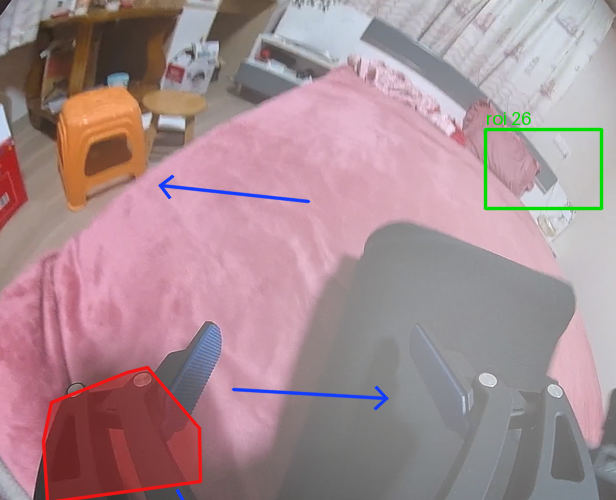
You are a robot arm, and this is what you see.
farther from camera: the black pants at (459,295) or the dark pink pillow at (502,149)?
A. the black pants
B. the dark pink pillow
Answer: B. the dark pink pillow
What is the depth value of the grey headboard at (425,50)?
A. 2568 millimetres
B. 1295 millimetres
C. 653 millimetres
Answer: B. 1295 millimetres
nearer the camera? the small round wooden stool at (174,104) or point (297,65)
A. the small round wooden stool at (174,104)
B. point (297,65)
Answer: A. the small round wooden stool at (174,104)
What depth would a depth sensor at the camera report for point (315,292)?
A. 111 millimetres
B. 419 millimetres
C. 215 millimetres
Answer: C. 215 millimetres
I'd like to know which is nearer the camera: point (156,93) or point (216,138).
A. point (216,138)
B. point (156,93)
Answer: A. point (216,138)
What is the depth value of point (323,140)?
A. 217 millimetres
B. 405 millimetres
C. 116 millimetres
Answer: B. 405 millimetres
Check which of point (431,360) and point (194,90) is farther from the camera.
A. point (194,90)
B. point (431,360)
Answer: A. point (194,90)
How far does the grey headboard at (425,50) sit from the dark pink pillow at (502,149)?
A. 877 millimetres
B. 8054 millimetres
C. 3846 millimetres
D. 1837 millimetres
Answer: A. 877 millimetres
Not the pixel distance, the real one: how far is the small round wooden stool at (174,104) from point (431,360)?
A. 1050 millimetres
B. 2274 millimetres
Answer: A. 1050 millimetres
